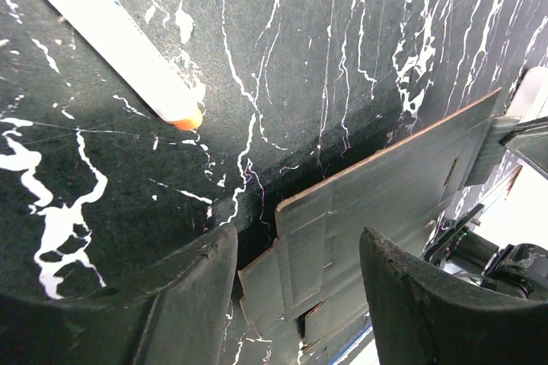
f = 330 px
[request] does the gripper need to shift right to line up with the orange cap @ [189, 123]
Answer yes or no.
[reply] no
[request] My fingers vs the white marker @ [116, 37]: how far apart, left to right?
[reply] 4.7 cm to the left
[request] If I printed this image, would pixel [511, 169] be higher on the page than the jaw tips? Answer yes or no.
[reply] yes
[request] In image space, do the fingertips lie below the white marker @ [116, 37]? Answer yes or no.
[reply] yes
